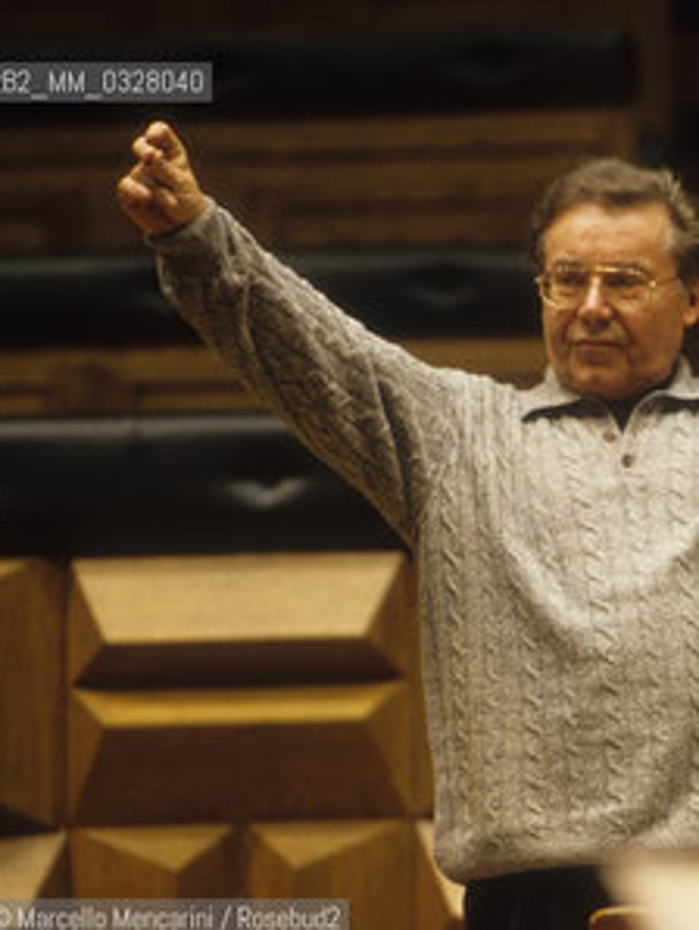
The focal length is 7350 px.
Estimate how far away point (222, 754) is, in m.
7.768
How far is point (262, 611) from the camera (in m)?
7.778
